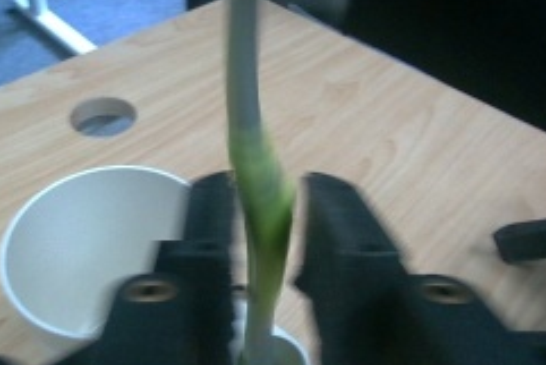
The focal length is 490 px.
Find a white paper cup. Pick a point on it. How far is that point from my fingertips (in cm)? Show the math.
Where the fingertips would meet: at (266, 227), depth: about 11.2 cm
White paper cup: at (87, 232), depth: about 20.2 cm
Forward = object depth - fingertip depth = 20.2 - 11.2 = 9.0 cm
Right of the fingertips: about -6.5 cm
Down from the fingertips: about 0.7 cm
Distance = sqrt(forward^2 + right^2 + down^2) = sqrt(9.0^2 + (-6.5)^2 + 0.7^2) = 11.1 cm
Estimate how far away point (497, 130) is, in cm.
38.8
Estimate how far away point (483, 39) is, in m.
1.008
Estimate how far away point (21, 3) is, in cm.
156.8
